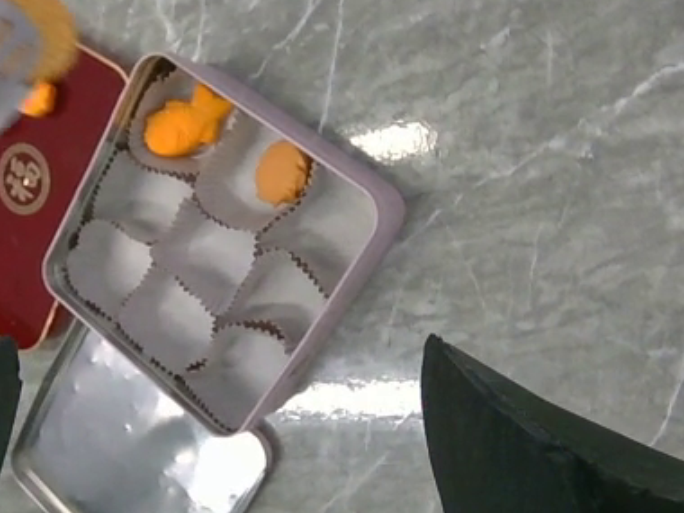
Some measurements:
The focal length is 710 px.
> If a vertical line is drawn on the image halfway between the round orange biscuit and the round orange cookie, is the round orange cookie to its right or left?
left
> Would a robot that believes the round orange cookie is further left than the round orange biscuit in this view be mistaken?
no
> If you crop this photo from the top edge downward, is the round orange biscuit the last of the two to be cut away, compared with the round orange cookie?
yes
